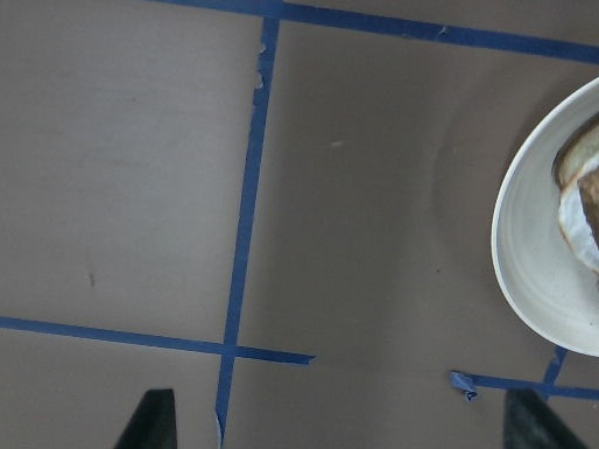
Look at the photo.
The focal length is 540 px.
**Question:** The spot at (202,313) is further than the spot at (558,32) by how much?
**Answer:** 8.1 centimeters

